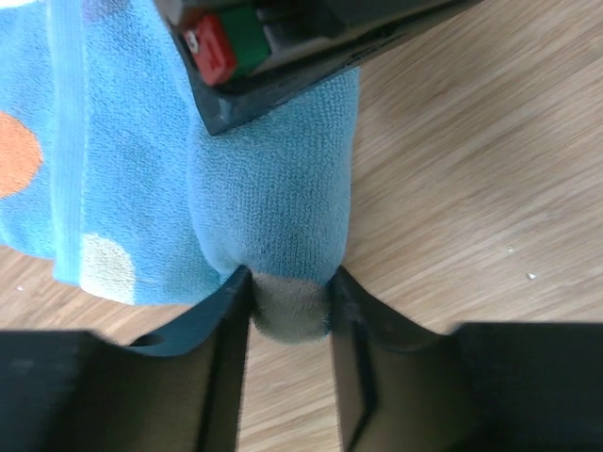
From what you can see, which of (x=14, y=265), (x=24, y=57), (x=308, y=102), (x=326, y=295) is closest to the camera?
(x=308, y=102)

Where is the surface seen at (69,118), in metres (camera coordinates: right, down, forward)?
(-0.092, -0.043, 0.144)

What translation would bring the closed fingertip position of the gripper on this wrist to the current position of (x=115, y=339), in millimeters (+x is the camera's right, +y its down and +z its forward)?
(-100, 43, 54)

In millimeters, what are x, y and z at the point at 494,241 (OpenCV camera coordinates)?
(70, 5, 133)

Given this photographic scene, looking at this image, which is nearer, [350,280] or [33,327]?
[350,280]

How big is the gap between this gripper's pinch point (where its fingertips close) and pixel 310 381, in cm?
6.0

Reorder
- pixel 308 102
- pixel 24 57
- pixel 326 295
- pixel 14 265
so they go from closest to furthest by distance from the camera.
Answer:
pixel 308 102 → pixel 326 295 → pixel 24 57 → pixel 14 265

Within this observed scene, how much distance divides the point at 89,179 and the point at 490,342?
6.09 inches

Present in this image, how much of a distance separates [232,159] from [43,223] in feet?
0.392

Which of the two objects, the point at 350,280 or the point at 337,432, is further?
the point at 337,432

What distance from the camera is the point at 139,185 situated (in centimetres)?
14.6

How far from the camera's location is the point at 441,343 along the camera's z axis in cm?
4.0

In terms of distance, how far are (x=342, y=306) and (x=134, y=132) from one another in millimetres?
104

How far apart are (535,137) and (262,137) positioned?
0.089m

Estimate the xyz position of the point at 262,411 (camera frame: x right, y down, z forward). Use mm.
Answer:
(-20, 93, 187)

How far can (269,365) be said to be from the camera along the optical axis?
178 mm

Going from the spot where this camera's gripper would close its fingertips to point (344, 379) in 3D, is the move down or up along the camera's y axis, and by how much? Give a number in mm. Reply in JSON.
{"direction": "down", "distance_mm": 24}

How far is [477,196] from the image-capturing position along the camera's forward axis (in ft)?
0.428

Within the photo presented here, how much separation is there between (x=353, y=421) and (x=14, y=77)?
0.624 ft

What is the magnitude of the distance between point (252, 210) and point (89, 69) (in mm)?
86

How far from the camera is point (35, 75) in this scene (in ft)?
0.514

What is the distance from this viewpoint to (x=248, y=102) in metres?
0.066

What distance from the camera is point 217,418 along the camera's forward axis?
0.249ft

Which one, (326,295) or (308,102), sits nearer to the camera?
(308,102)

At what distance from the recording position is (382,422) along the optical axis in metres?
0.066

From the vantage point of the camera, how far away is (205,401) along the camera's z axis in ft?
0.217

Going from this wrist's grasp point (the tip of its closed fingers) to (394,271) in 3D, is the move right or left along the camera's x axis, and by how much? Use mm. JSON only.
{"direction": "right", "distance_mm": 40}
